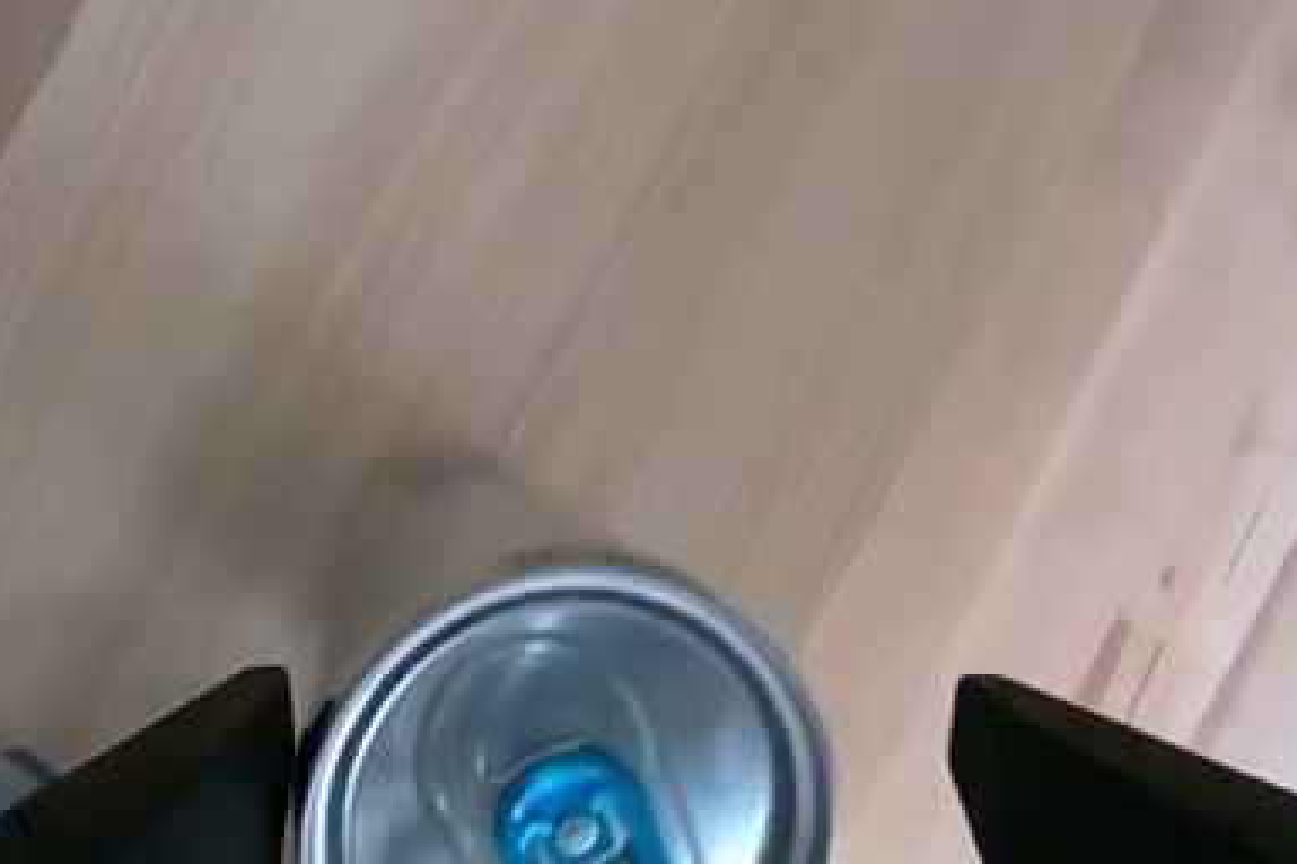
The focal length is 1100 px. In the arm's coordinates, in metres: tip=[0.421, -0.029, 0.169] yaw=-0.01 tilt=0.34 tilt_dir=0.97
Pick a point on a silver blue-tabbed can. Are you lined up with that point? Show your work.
Silver blue-tabbed can: at (567, 831)
Spot straight below the gripper: (640, 703)
Error right in the image: about -0.008 m
Error up in the image: about -0.013 m
Image right, in the arm's axes = (cos(yaw), sin(yaw)) = (cos(-0.01), sin(-0.01)) = (1.000, -0.010)
Image up, in the arm's axes = (-sin(yaw), cos(yaw)) = (0.010, 1.000)
Move = error right * image right + error up * image up = -0.008 * (1.000, -0.010) + (-0.013) * (0.010, 1.000) = (-0.008, -0.013) m
New position = tip + move = (0.421, -0.029) + (-0.008, -0.013) = (0.413, -0.042) m
Distance to move = sqrt((-0.008)^2 + (-0.013)^2) = 0.015 m
Lined up (within 0.02 m)? 0.015 < 0.02, so yes
